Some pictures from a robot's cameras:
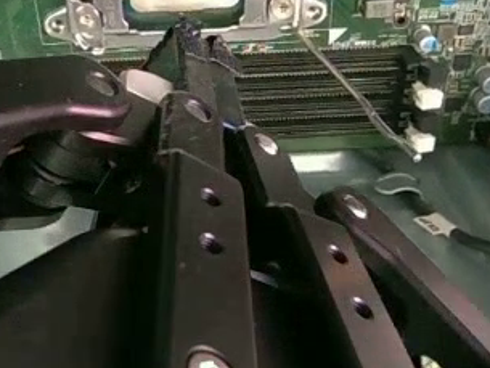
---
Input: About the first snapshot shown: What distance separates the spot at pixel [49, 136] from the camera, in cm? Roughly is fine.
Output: 10 centimetres.
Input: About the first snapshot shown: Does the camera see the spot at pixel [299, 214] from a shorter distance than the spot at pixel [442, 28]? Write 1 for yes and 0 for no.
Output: 1
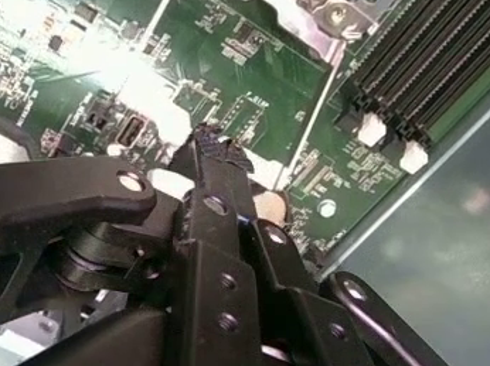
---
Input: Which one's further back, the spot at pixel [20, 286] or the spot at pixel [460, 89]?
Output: The spot at pixel [460, 89].
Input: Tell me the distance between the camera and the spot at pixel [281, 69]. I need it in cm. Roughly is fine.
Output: 21 centimetres.
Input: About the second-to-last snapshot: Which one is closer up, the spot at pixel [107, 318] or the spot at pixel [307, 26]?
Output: The spot at pixel [107, 318].
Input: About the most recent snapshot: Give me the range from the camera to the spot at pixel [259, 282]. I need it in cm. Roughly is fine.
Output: 11 centimetres.
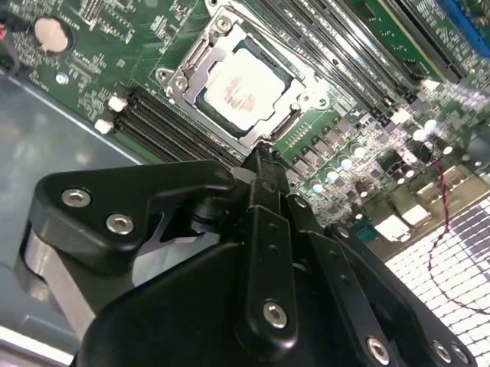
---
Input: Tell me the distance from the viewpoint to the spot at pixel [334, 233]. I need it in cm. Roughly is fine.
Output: 11 centimetres.
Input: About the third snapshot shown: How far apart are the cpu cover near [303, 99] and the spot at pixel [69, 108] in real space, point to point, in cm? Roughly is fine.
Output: 17 centimetres.
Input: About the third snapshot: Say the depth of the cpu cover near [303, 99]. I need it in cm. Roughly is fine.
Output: 20 centimetres.
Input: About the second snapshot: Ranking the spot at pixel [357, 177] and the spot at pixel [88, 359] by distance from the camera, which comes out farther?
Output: The spot at pixel [357, 177].
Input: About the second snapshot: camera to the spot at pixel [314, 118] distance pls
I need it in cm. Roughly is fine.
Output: 22 centimetres.
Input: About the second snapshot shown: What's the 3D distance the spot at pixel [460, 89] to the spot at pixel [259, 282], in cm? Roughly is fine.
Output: 14 centimetres.
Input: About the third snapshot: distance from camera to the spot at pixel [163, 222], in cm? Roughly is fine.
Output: 9 centimetres.
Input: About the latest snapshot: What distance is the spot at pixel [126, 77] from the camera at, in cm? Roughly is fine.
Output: 20 centimetres.
